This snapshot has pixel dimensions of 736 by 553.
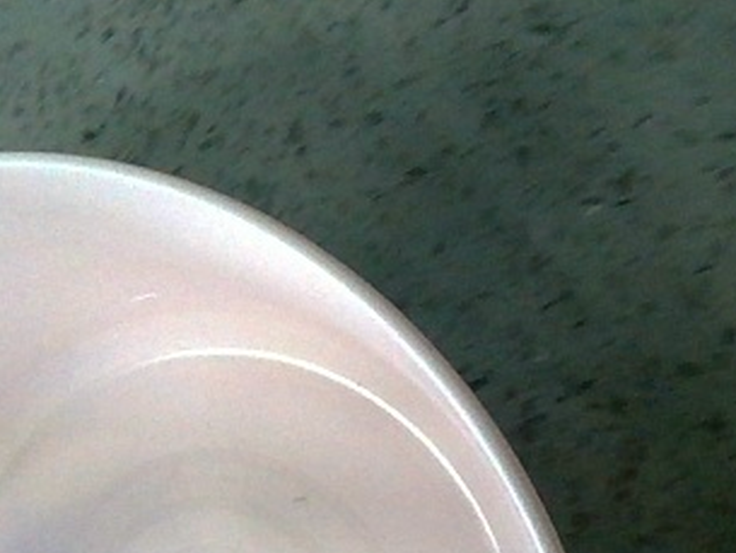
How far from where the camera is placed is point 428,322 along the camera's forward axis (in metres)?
0.159

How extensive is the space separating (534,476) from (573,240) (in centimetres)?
3.8

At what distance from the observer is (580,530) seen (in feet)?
0.451

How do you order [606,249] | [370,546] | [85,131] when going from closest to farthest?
[370,546]
[606,249]
[85,131]

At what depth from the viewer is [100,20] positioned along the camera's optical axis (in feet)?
0.687

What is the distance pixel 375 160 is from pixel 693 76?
55 millimetres

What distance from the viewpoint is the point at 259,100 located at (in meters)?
0.187

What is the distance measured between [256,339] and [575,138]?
0.205 ft

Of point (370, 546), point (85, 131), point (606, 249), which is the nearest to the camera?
point (370, 546)

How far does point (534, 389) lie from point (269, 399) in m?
0.041

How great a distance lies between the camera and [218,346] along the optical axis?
0.137 metres

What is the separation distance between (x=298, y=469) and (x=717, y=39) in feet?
0.309

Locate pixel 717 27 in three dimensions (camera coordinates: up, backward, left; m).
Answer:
(0.040, -0.154, -0.056)

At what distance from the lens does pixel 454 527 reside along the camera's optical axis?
0.413 ft

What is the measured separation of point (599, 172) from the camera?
0.507 feet

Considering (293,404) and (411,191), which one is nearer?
(293,404)

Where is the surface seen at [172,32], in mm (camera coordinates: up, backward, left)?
(46, -201, 37)

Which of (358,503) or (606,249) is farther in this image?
(606,249)

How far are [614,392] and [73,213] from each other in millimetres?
79

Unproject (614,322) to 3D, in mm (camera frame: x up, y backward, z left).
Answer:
(-7, -146, -38)

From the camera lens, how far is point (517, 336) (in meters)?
0.151

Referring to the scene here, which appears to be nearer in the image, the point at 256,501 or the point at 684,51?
the point at 256,501

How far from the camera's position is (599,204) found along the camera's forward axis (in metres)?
0.153
